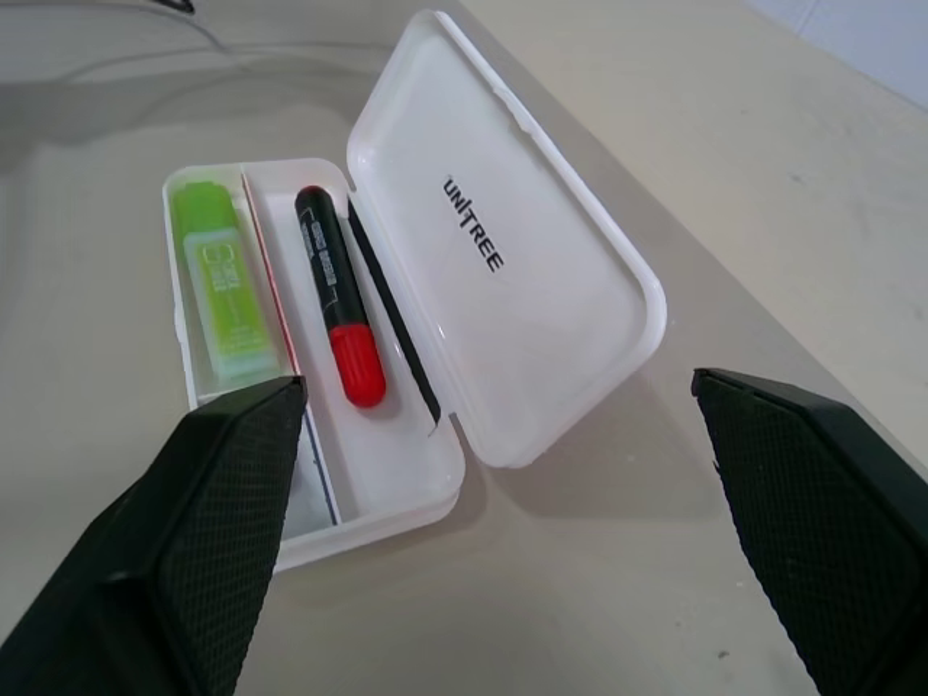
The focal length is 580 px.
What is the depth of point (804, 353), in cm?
30.9
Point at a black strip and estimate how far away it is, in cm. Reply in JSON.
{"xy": [358, 232], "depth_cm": 28.0}
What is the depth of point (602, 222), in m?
0.157
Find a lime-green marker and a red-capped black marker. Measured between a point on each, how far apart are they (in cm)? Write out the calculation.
Lime-green marker: at (239, 344), depth ≈ 21.9 cm
Red-capped black marker: at (353, 344), depth ≈ 22.7 cm
Gap across the image ≈ 4.2 cm
Depth gap = 22.7 − 21.9 = 0.8 cm
Total distance = √(gap across the image² + depth gap²) = √(4.2² + 0.8²) = 4.3 cm
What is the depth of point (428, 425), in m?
0.229
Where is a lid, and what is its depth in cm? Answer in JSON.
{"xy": [532, 305], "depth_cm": 18.1}
